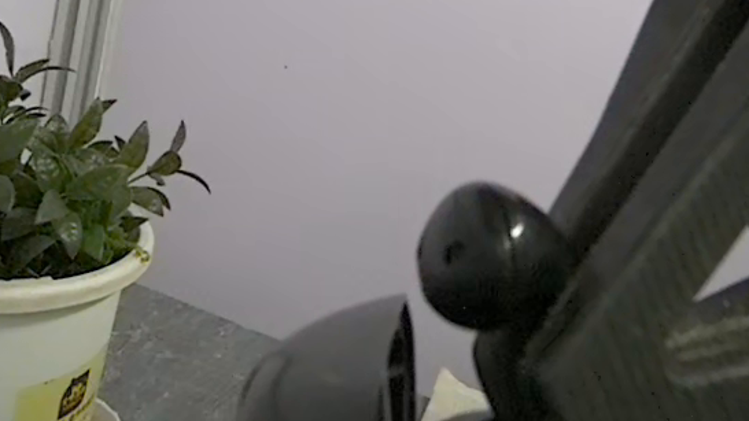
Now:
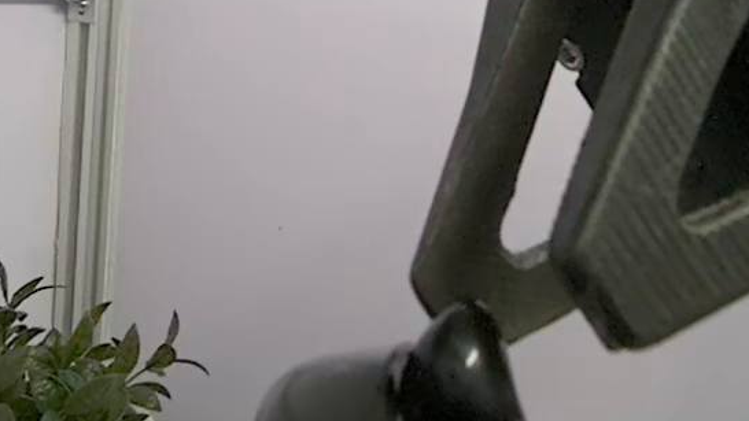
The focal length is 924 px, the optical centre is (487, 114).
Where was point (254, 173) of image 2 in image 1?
[267, 5]
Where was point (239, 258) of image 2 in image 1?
[240, 90]
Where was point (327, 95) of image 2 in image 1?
out of view
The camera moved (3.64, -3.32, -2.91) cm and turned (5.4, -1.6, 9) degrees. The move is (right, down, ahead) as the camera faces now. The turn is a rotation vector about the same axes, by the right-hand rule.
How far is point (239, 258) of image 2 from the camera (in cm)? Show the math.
Match in image 1: (240, 90)
Lens distortion: small, but non-square pixels can throw off triangulation
Depth by eye ~ 81.7 cm
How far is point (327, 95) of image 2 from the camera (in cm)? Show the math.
Match in image 1: out of view, so can't triangulate
Depth by eye ~ 78.9 cm
